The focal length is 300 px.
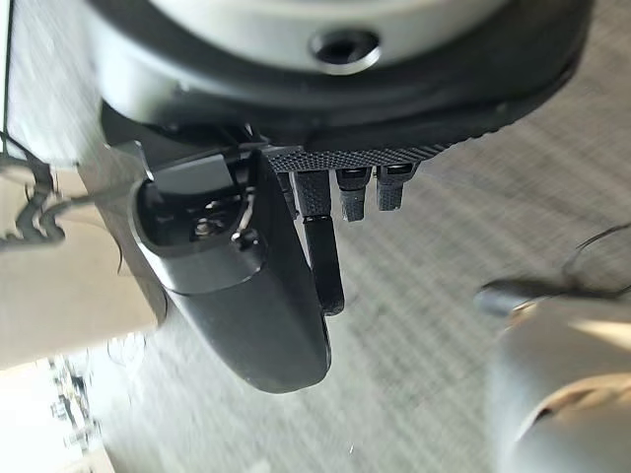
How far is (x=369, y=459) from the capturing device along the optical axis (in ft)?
2.490

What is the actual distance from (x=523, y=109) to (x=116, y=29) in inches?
2.93

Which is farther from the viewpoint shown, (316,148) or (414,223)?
(414,223)

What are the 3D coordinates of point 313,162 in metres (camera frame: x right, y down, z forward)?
(0.000, -0.023, 0.080)

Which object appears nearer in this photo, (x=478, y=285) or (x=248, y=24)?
(x=248, y=24)

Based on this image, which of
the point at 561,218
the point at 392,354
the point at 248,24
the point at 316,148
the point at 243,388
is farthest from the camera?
the point at 243,388

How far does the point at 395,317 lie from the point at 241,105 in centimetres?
67.0

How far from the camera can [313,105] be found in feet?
0.181

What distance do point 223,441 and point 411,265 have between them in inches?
41.71

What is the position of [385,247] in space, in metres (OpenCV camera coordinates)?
(0.160, 0.004, 0.662)

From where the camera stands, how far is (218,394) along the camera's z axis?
1.142 meters

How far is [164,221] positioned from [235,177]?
0.059 ft

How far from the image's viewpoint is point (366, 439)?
0.757m

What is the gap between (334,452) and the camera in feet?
2.705

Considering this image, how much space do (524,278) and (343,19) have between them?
0.616m

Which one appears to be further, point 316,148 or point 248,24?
point 316,148

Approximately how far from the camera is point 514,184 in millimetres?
528

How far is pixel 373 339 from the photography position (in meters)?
0.708

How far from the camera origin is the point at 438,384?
0.634m

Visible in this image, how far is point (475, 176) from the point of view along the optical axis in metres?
0.556

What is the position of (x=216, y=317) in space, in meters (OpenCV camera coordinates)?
(-0.024, 0.018, 0.074)

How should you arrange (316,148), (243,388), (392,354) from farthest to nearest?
1. (243,388)
2. (392,354)
3. (316,148)

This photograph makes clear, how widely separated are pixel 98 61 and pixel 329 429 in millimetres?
947
